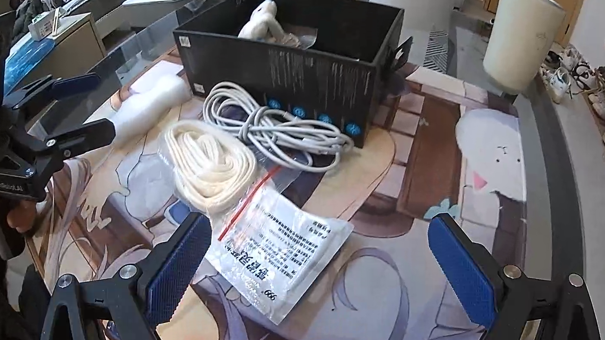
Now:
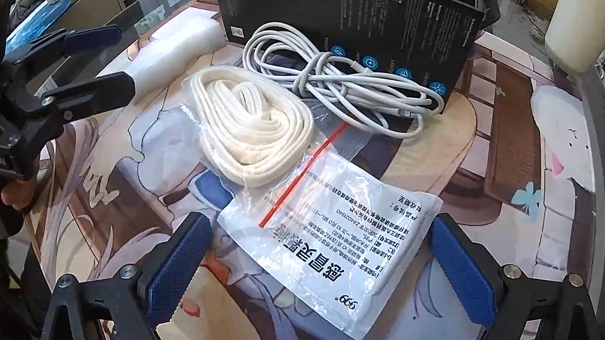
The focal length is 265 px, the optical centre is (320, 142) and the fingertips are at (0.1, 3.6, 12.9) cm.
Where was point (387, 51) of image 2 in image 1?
[310, 102]
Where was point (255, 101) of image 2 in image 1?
[213, 149]
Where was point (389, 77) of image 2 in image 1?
[313, 123]
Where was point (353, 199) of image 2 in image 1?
[281, 221]
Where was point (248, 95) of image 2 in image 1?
[208, 144]
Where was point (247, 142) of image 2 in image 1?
[208, 181]
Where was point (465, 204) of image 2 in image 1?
[378, 221]
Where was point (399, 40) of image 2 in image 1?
[317, 93]
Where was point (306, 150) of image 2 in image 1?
[250, 185]
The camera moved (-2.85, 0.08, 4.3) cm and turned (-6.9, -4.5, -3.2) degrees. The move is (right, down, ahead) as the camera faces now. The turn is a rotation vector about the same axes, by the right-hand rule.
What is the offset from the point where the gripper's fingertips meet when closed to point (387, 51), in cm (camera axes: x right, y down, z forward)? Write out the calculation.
Same point in image 1: (310, 102)
Lens distortion: too large to triangulate
Depth by eye ≈ 14.0 cm
Right of the camera ≈ 3.8 cm
Down from the camera ≈ -5.1 cm
From the fingertips = (right, down, depth) - fingertips = (3.8, -5.1, 14.0) - (0.1, 3.6, 12.9) = (3.7, -8.7, 1.1) cm
Would the fingertips close on that exact spot? no
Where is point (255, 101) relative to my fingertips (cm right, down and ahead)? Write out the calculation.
Same point in image 1: (213, 149)
Lens distortion: too large to triangulate
Depth by eye ≈ 13.5 cm
Right of the camera = (x - centre x) · depth / focal length = (255 - 320) · 13.5 / 265 = -3.3 cm
Down from the camera = (y - centre y) · depth / focal length = (101 - 142) · 13.5 / 265 = -2.1 cm
From the fingertips = (right, down, depth) - fingertips = (-3.3, -2.1, 13.5) - (0.1, 3.6, 12.9) = (-3.4, -5.7, 0.6) cm
Would the fingertips close on that exact spot? no
